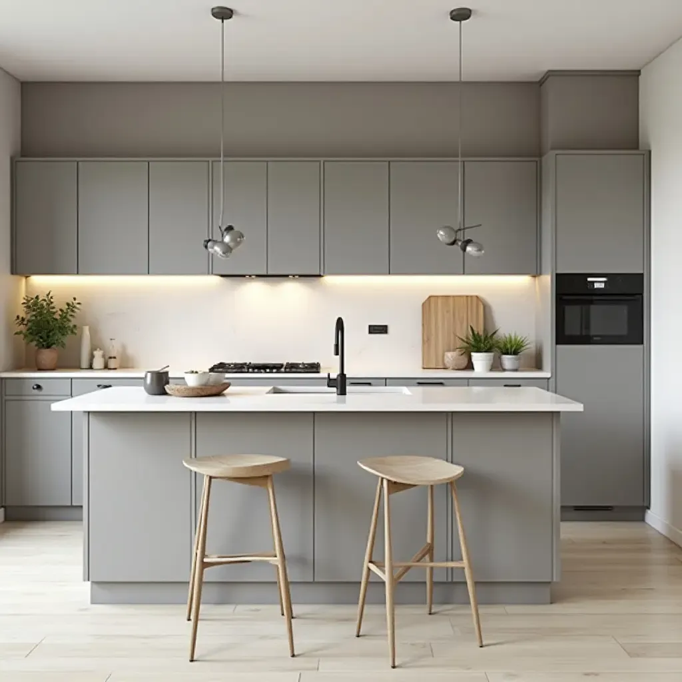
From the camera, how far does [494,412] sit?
3918mm

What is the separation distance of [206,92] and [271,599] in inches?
144

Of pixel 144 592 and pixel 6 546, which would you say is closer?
pixel 144 592

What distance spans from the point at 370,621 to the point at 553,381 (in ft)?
7.92

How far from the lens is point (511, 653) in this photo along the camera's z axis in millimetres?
3371

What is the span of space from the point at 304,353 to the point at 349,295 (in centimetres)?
53

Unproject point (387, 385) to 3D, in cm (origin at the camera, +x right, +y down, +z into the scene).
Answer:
(30, 29, 562)

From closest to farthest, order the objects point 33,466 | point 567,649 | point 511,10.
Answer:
point 567,649
point 511,10
point 33,466

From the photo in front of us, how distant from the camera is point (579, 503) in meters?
5.54

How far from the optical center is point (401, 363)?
618 centimetres

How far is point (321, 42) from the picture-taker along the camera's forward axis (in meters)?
5.13

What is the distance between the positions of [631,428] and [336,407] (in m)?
2.61

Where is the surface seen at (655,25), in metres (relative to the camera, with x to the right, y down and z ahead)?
(1.76, -1.77, 4.82)

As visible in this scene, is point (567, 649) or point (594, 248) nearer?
point (567, 649)

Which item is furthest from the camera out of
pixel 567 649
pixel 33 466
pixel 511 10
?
pixel 33 466

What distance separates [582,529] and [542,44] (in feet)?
9.80

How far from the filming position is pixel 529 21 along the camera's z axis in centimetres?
476

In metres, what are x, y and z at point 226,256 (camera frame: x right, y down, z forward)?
(-0.57, -0.42, 4.25)

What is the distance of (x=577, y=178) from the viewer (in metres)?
5.54

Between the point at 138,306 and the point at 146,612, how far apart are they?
2791 mm

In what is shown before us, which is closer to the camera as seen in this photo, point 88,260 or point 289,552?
point 289,552

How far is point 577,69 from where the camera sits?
18.7 feet

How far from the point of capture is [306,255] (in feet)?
19.0
